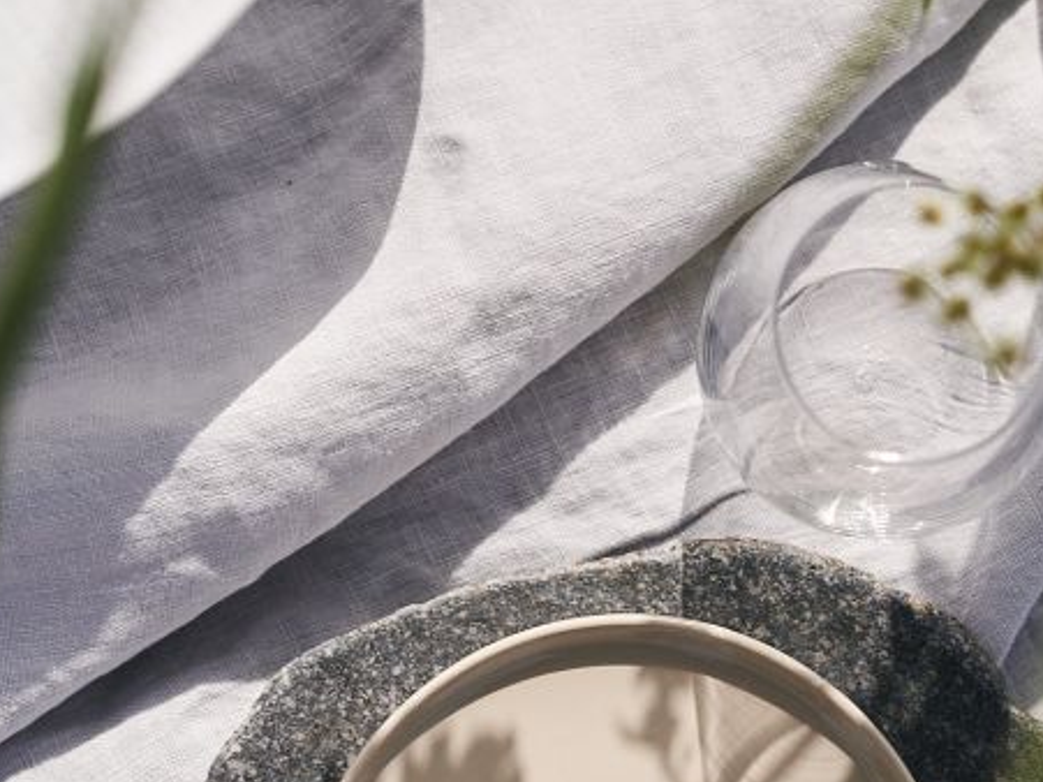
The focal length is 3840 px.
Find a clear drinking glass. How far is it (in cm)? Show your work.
Location: (873, 357)
Edge pixels: (759, 214), (988, 498)
Size in the image = sqrt((988 - 759)^2 + (498 - 214)^2) = 365 px
Real size: about 9.0 cm
Depth = focal length * real size / size in the image = 3840 * 9.0 / 365 = 94.7 cm
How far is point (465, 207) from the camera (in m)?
0.956
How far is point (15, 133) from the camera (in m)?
0.874
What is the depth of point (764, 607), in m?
0.927
